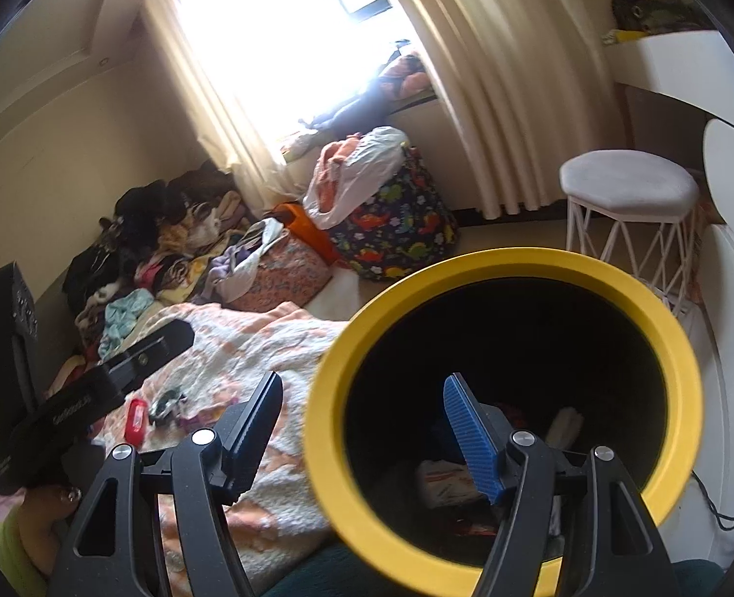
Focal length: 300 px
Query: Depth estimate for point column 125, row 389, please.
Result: around 9 centimeters
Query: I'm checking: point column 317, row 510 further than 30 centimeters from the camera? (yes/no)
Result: no
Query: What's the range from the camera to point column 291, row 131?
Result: around 178 centimeters
